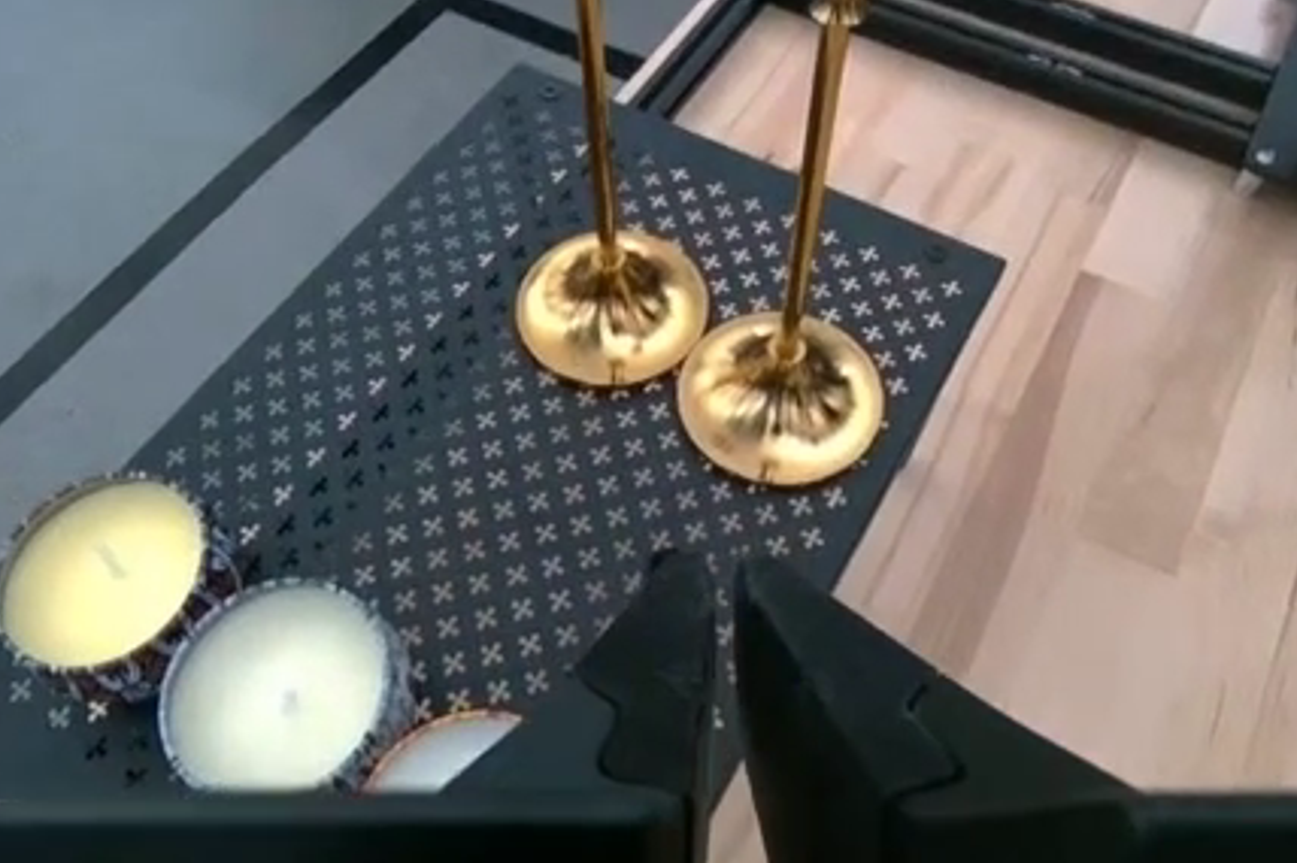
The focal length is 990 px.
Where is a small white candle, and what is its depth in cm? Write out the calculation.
Position in the image: (277, 697)
Edges: (165, 687), (389, 687)
Span in the image = 389 - 165 = 224 px
Actual span ≈ 5.9 cm
Distance = focal length * actual span / span in the image = 990 * 5.9 / 224 = 26.1 cm
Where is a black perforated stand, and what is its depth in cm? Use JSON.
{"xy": [404, 467], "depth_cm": 32.0}
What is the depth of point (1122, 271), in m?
0.530
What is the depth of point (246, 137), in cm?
176.6
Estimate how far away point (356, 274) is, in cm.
36.1
